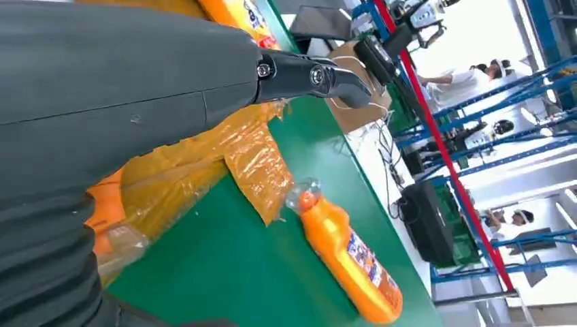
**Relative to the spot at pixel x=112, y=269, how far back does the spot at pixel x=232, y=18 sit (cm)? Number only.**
20.7

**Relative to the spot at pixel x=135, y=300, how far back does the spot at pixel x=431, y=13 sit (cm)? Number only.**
274.7

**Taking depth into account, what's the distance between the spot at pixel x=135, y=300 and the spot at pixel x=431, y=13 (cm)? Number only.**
359.6

